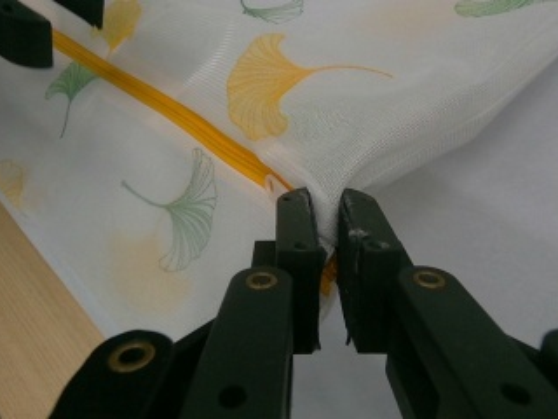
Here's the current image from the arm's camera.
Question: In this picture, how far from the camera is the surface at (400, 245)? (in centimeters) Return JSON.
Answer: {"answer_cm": 7.6}

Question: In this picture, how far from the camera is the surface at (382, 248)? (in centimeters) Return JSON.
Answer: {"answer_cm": 7.5}

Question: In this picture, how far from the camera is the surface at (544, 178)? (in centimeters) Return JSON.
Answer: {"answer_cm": 13.6}

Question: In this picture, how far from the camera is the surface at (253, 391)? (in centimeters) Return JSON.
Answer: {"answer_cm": 4.8}

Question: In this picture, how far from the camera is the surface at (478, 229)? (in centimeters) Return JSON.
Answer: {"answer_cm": 13.8}

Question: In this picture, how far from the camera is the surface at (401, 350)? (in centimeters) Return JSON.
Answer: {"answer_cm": 7.0}

